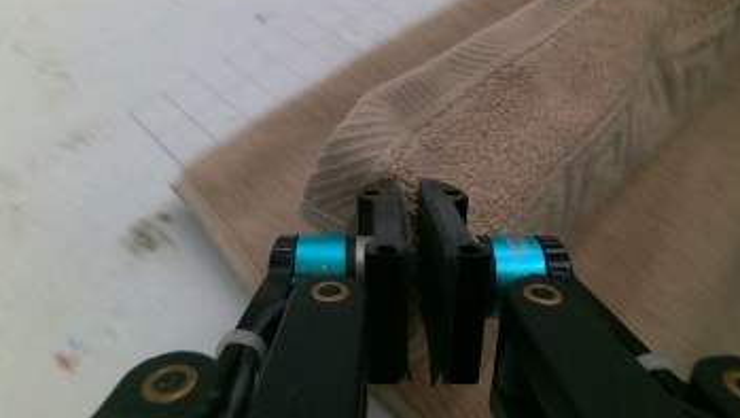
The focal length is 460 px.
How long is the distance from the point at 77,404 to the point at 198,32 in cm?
20.5

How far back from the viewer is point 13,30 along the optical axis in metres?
0.27

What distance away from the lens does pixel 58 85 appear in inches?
9.39

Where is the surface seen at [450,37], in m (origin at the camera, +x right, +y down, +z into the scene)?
(0.046, -0.099, 0.263)

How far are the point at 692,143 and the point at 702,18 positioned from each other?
0.190ft

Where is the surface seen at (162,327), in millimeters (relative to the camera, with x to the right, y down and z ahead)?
(-75, 43, 166)

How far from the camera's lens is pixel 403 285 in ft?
0.27

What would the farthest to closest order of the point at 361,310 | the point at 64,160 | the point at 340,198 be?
1. the point at 64,160
2. the point at 340,198
3. the point at 361,310

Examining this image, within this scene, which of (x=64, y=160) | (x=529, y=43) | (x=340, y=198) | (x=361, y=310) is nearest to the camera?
(x=361, y=310)

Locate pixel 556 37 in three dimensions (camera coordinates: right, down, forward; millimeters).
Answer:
(75, -70, 185)

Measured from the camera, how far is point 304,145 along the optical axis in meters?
0.22

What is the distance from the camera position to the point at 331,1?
289 millimetres

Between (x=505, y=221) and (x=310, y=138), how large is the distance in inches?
4.27

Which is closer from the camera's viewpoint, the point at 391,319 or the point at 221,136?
the point at 391,319

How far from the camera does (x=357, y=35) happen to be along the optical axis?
0.879 feet

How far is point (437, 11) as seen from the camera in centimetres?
28.2

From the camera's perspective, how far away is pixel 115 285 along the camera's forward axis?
0.17m

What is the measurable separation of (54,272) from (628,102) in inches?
9.47

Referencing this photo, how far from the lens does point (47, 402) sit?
5.93 inches

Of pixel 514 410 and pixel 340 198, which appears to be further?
pixel 340 198

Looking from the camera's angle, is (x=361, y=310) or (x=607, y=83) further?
(x=607, y=83)

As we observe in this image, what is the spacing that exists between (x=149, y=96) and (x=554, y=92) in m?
0.20

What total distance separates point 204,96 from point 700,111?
0.26 metres
